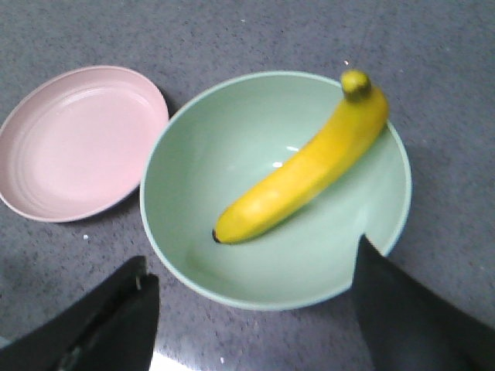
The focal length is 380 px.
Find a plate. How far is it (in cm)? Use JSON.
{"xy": [78, 138], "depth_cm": 44.2}
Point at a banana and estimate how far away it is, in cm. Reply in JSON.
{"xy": [358, 120], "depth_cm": 27.1}
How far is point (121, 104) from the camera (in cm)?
45.1
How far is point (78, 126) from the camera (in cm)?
45.0
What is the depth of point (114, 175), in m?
0.412
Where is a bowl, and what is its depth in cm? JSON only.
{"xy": [241, 127], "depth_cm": 35.9}
